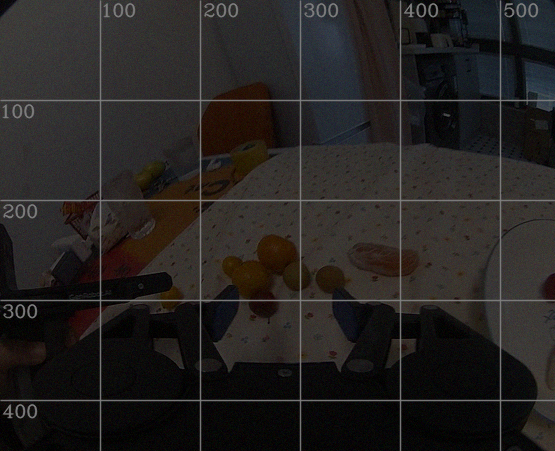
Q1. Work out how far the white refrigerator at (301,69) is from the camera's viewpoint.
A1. The white refrigerator at (301,69) sits 32.6 inches from the camera.

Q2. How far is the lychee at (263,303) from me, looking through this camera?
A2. The camera is separated from the lychee at (263,303) by 9.1 inches.

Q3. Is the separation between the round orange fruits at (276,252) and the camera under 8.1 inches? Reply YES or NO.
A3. NO

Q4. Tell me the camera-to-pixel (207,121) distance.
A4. The distance between the lens and pixel (207,121) is 47.2 inches.

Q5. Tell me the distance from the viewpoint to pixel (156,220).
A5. The estimated depth of pixel (156,220) from the camera is 19.6 inches.

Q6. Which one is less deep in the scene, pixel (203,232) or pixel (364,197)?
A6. Of pixel (364,197) and pixel (203,232), the one nearer the lens is pixel (364,197).

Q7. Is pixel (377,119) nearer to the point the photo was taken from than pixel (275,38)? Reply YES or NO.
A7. NO

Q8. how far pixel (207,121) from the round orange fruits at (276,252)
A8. In the real scene, pixel (207,121) and the round orange fruits at (276,252) are separated by 45.8 inches, point to point.

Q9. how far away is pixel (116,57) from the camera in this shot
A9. Along the camera's viewing axis, pixel (116,57) is 32.3 inches out.

